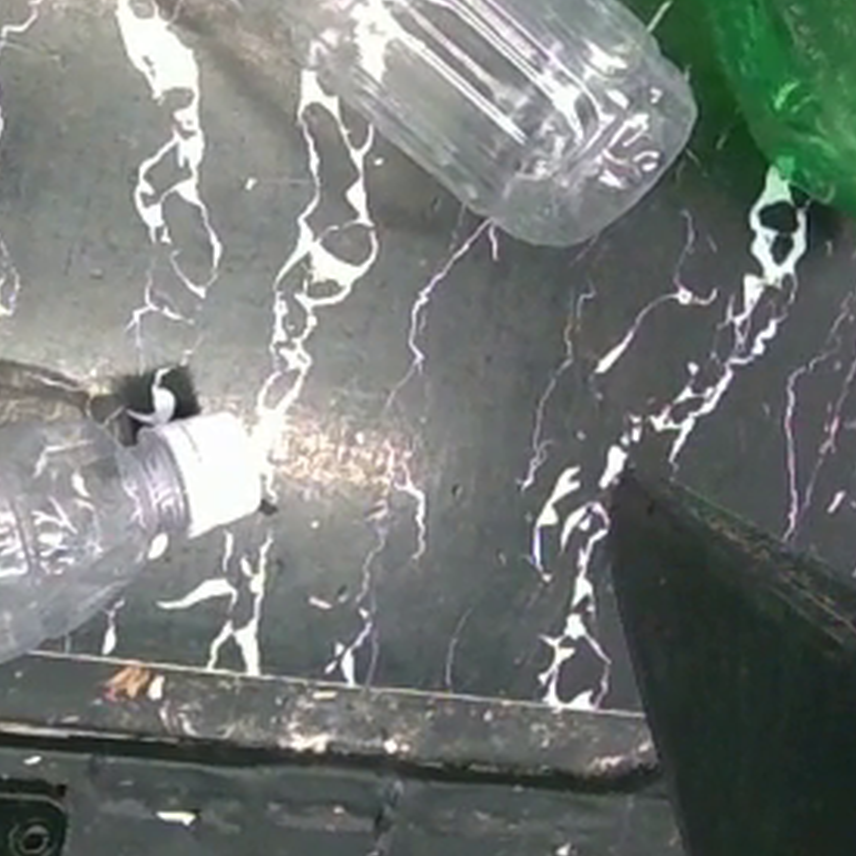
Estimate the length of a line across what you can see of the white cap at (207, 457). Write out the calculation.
True size ~ 2.9 cm
Opposite edges: (191, 420), (236, 519)
Apparent size = sqrt((236 - 191)**2 + (519 - 420)**2) = 109 px
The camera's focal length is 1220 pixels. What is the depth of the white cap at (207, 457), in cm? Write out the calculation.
Depth = focal length * true size / apparent size = 1220 * 2.9 / 109 = 32.5 cm
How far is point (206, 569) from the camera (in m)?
0.367
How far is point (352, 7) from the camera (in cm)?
29.3
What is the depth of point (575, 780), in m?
0.435
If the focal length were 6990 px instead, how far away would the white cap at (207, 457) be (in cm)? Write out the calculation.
Depth = focal length * true size / apparent size = 6990 * 2.9 / 109 = 186.0 cm
